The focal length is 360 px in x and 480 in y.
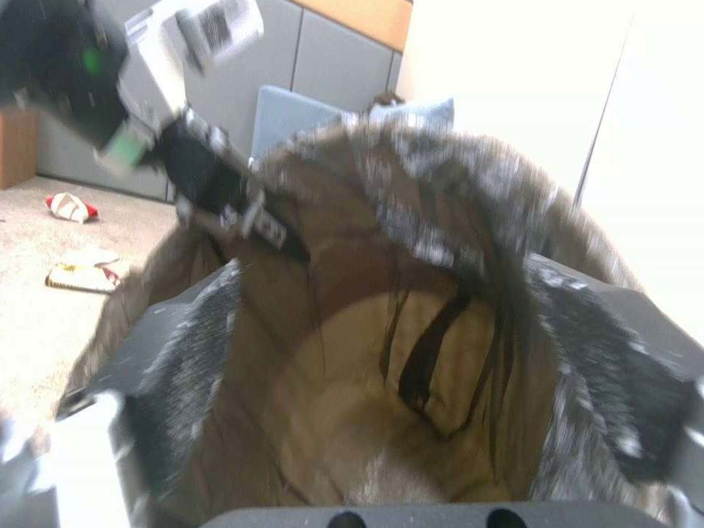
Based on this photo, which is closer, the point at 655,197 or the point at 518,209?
the point at 518,209

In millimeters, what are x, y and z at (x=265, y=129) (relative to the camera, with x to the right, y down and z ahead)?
(-404, -477, 1706)

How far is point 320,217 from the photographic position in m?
0.253

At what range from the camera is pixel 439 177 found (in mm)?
178

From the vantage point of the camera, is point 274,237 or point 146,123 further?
point 274,237

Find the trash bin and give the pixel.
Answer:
(382, 354)

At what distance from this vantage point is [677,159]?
32.38 inches

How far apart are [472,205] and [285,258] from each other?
0.145 meters

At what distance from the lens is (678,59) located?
0.819m

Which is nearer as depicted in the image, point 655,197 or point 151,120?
point 151,120

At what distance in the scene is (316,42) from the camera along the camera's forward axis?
1819mm

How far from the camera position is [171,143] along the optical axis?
190 millimetres

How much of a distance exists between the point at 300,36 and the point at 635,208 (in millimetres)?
1497

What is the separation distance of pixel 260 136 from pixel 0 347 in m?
1.240

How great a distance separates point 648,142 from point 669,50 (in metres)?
0.156

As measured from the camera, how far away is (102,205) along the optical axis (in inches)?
52.05

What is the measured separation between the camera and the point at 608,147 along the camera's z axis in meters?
0.960

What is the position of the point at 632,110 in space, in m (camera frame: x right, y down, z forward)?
(0.721, -0.296, 0.913)
